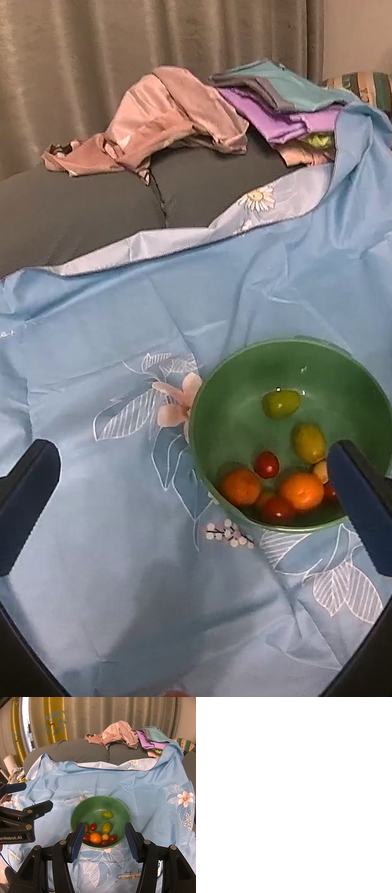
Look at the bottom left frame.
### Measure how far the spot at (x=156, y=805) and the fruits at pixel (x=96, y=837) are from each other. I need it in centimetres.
Best guess: 33.9 cm.

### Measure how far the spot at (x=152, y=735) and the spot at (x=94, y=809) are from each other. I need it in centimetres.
Best guess: 59.9 cm.

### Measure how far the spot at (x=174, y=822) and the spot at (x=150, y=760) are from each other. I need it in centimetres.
Best guess: 40.1 cm.

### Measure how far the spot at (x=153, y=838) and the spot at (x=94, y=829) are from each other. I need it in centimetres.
Best guess: 24.8 cm.

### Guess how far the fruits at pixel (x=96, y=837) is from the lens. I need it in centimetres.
29.3 cm or so.

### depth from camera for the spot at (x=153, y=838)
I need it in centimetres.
30.5 cm.

